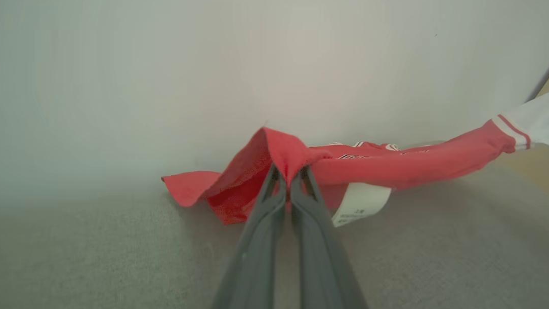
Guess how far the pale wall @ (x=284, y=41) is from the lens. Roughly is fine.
about 0.39 m
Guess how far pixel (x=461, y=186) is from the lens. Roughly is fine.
about 0.45 m
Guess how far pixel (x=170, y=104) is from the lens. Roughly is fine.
about 0.36 m
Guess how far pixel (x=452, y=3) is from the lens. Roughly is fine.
about 0.49 m
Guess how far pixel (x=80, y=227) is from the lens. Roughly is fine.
about 0.24 m
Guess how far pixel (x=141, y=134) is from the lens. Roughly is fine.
about 0.37 m
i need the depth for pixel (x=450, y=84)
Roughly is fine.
about 0.63 m
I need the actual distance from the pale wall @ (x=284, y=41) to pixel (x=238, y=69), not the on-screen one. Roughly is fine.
about 0.09 m
